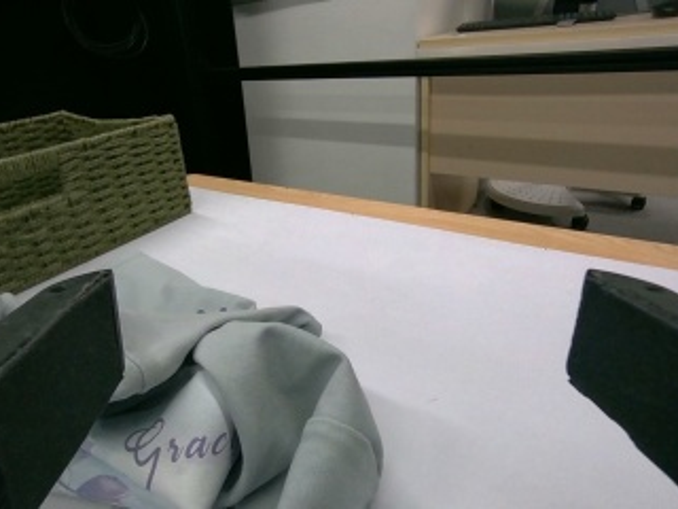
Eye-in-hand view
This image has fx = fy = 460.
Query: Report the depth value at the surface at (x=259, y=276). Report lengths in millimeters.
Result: 405 mm
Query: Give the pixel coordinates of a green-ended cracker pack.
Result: Can't see any green-ended cracker pack
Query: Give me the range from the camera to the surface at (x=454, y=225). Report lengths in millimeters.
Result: 528 mm
